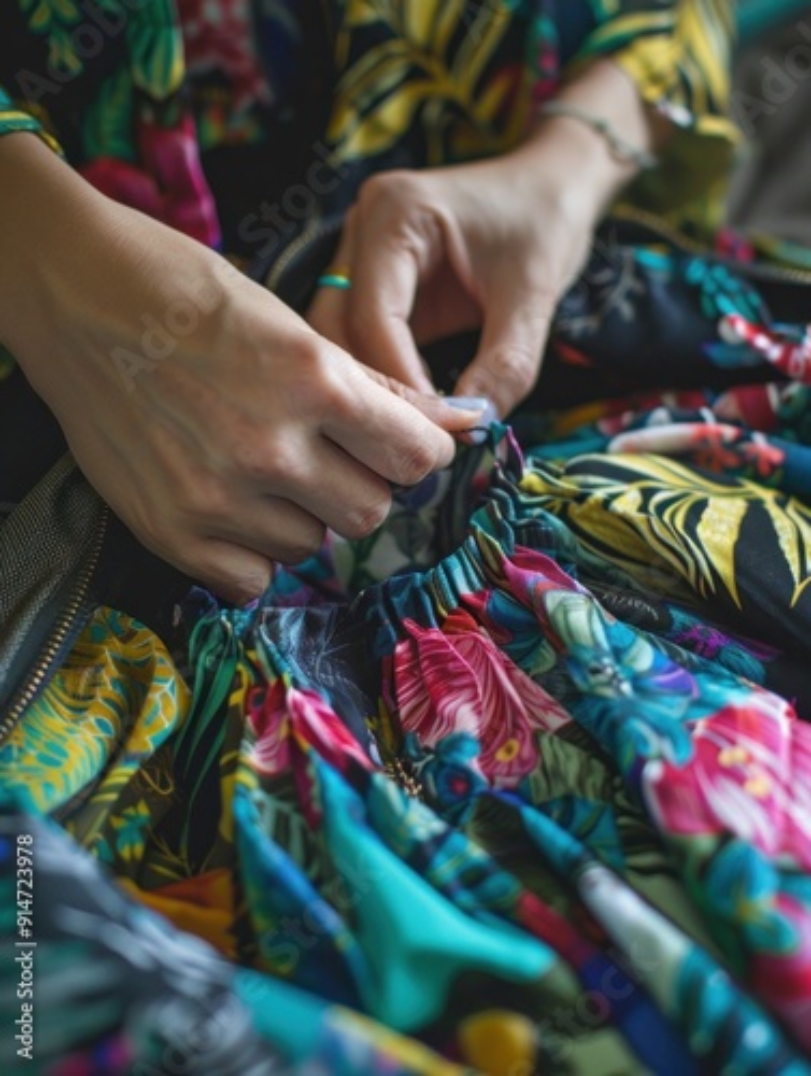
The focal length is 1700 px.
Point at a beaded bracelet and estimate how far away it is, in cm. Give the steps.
Location: (605, 132)
Opposite edges: (547, 102), (655, 166)
Size in pixels = √((655 - 547)² + (166 - 102)²) = 126 px
Actual size ≈ 6.0 cm
Distance from the camera = focal length × actual size / size in pixels = 1700 × 6.0 / 126 = 81.0 cm
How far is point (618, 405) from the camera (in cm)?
74.4
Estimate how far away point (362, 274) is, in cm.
71.8
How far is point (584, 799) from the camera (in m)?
0.586
